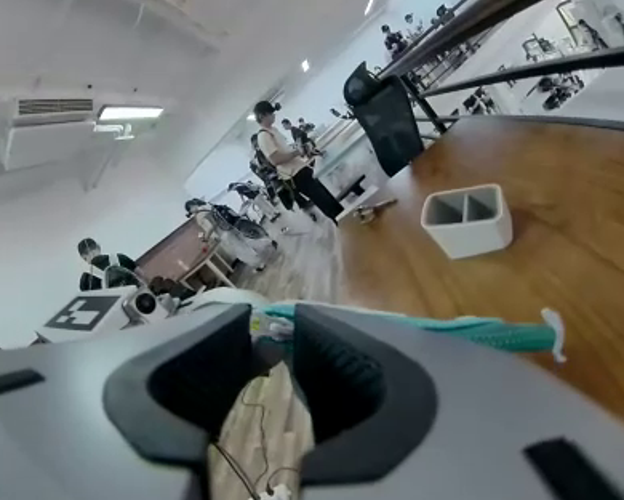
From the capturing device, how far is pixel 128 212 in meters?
3.183

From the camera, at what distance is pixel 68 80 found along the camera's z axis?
4.396 ft

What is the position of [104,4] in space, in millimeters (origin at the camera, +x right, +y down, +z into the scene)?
(-1980, -2259, 963)

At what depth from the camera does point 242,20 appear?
2.725 meters

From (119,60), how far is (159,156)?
8.027 feet

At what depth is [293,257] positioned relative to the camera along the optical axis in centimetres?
327.2

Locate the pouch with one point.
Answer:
(466,334)

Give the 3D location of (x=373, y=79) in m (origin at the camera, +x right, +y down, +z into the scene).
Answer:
(0.334, -0.804, 0.973)

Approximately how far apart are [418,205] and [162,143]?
4.992m

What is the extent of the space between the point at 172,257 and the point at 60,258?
1709 millimetres

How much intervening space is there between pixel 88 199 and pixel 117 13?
267.6 cm

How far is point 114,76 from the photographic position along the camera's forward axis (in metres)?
1.861

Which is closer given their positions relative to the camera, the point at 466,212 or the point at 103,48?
the point at 466,212

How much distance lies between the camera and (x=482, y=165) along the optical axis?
50.1cm

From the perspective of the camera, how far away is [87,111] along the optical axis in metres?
1.465

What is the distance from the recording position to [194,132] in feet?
12.462

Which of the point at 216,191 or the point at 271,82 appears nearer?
the point at 271,82

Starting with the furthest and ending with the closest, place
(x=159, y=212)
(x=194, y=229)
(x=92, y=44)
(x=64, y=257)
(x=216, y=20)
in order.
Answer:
(x=194, y=229) → (x=159, y=212) → (x=216, y=20) → (x=64, y=257) → (x=92, y=44)
